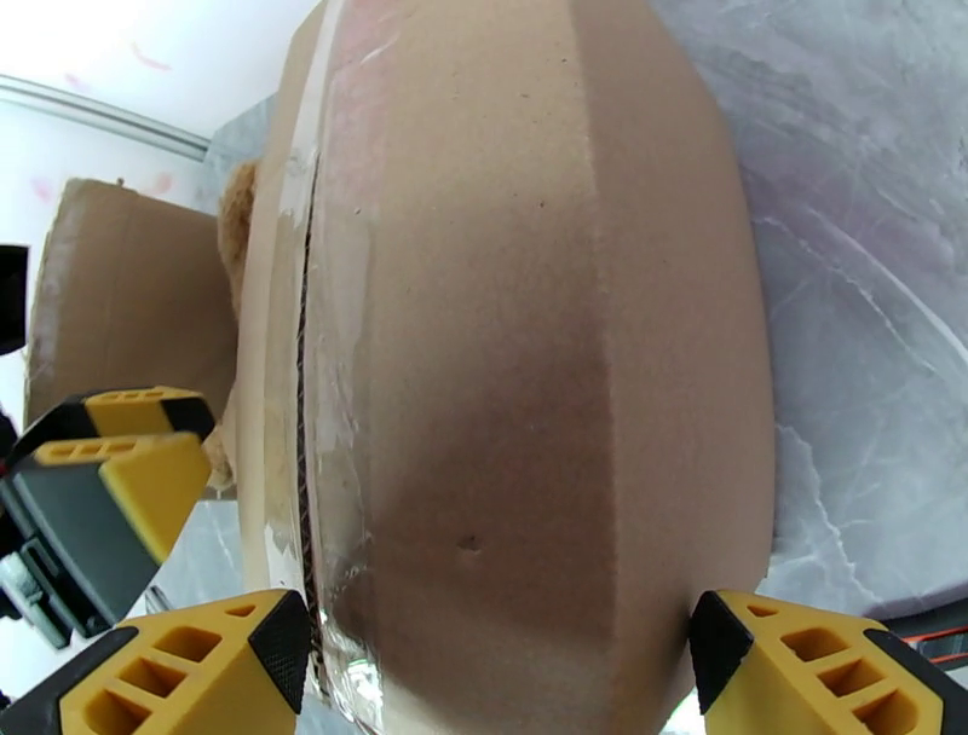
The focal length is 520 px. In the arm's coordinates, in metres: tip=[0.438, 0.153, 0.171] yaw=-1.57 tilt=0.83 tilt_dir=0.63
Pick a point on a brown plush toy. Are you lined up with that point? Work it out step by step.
Brown plush toy: at (240, 192)
Spot straight below the gripper: (508, 621)
Offset right in the picture ≈ -0.200 m
Offset up in the picture ≈ 0.176 m
Picture right, in the arm's axes = (cos(yaw), sin(yaw)) = (cos(-1.57), sin(-1.57)) = (0.001, -1.000)
Picture up, in the arm's axes = (-sin(yaw), cos(yaw)) = (1.000, 0.001)
Move = offset right × picture right + offset up × picture up = -0.200 × (0.001, -1.000) + 0.176 × (1.000, 0.001) = (0.176, 0.200) m
New position = tip + move = (0.438, 0.153) + (0.176, 0.200) = (0.614, 0.353) m
Distance to move = √(0.176² + 0.200²) = 0.266 m
Lined up (within 0.02 m)? 0.266 ≥ 0.02, so no
